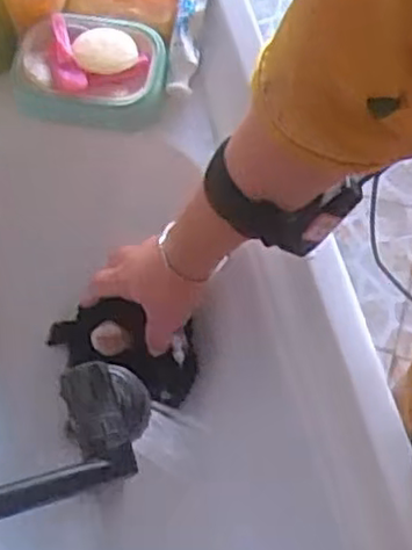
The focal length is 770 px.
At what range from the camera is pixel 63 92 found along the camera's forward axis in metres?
0.691

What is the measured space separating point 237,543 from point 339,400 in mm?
158

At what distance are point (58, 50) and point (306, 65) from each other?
369 millimetres

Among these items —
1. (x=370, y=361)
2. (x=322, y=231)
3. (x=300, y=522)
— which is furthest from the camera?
(x=300, y=522)

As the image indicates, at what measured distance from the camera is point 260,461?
715 mm

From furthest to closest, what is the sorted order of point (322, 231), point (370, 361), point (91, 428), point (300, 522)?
point (300, 522) > point (370, 361) > point (322, 231) > point (91, 428)

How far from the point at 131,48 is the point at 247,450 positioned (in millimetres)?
384

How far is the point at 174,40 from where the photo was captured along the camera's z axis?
2.342ft

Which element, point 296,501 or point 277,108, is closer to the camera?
point 277,108

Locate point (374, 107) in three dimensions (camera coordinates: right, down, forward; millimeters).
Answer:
(85, -85, 394)

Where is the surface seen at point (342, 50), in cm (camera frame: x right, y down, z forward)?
(6.6, -10.8, 37.5)

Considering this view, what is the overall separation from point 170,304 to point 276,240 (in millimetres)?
103

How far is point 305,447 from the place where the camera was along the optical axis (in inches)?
27.99

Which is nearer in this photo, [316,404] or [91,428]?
[91,428]

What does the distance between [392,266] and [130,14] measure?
3.038 ft

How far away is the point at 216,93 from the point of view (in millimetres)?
722

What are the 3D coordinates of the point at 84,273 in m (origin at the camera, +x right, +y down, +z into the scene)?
(-0.123, -0.002, 0.774)

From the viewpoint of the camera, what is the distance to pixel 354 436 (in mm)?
706

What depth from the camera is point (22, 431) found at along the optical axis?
0.701 meters

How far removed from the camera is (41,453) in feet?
2.285

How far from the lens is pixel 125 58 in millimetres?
694

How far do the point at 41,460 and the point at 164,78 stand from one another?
363mm
